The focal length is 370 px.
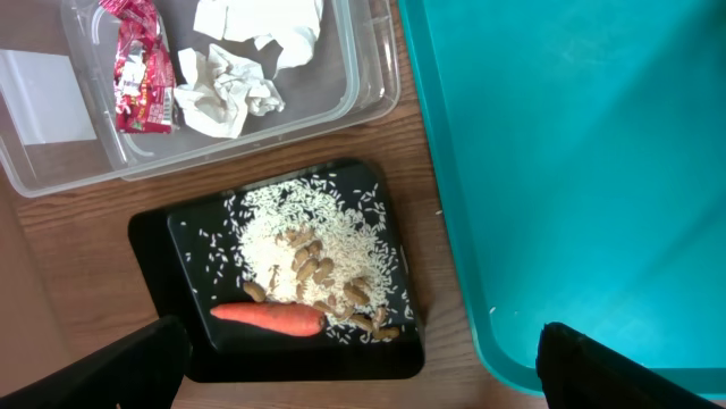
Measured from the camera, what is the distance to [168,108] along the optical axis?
0.335m

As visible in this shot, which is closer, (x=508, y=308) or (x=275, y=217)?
(x=508, y=308)

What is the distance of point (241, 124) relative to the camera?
290 mm

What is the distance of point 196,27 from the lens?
284 mm

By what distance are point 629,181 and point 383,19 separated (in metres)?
0.207

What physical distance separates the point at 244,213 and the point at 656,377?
0.339 m

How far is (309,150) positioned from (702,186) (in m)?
0.284

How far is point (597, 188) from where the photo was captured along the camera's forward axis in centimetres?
25.6

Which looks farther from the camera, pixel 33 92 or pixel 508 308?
pixel 33 92

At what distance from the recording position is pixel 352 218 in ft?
1.054

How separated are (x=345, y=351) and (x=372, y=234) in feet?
0.407

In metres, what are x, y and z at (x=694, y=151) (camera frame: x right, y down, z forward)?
(0.211, -0.034, 0.233)

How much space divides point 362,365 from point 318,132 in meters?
0.213

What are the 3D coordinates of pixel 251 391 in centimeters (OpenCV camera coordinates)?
(-13.0, 21.3, 42.0)

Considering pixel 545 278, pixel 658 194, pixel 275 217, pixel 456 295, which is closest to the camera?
pixel 658 194

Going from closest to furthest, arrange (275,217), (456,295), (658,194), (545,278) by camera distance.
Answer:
1. (658,194)
2. (545,278)
3. (456,295)
4. (275,217)

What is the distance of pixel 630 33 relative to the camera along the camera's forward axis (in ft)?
0.754

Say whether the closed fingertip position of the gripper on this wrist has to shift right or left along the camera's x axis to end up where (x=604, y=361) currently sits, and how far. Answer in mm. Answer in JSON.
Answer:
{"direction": "right", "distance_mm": 48}

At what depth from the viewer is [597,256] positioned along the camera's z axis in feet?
0.874

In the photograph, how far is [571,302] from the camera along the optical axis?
28.0cm

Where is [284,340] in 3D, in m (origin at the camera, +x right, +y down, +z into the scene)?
(-0.083, 0.139, 0.380)

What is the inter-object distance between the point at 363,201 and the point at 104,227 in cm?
33.4

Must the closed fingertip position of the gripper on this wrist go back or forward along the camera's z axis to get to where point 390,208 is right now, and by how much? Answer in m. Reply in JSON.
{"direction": "forward", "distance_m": 0.212}

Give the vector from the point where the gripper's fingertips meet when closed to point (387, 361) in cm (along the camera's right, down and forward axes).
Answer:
(2.2, 10.6, 23.5)

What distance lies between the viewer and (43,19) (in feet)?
1.113

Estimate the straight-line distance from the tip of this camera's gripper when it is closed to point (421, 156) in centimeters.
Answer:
21.5

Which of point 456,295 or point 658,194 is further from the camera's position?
point 456,295
